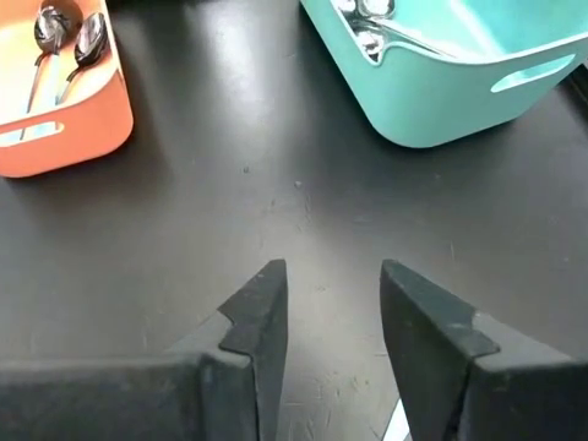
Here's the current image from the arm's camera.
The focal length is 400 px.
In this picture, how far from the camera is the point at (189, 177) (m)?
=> ~0.328 m
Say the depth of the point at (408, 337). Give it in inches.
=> ~3.3 in
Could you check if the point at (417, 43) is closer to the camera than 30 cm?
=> no
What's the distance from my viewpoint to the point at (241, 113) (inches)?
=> ~13.9 in
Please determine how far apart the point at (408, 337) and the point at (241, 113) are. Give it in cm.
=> ~30.3 cm
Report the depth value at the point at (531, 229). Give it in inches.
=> ~12.3 in
